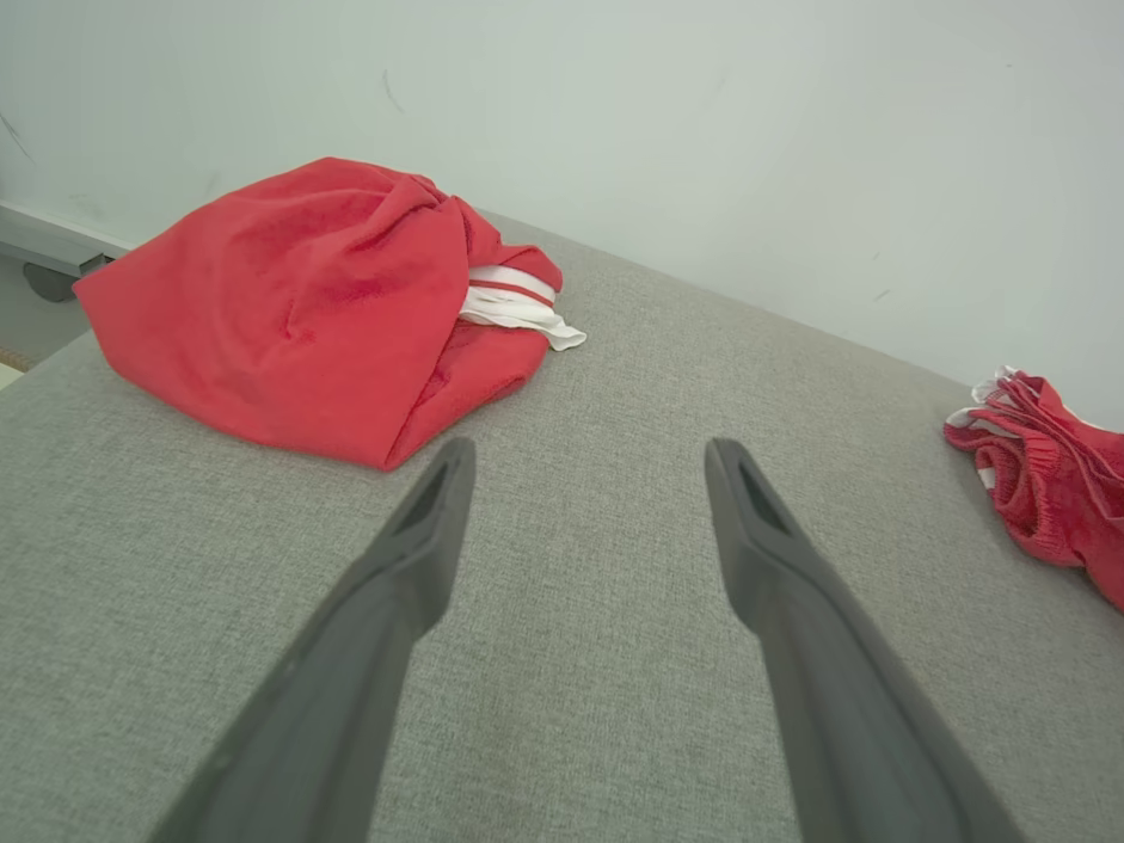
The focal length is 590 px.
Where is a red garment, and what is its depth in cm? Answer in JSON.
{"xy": [274, 315], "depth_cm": 23.1}
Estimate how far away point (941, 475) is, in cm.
32.5
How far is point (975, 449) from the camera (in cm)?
34.6
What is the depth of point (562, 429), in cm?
26.7
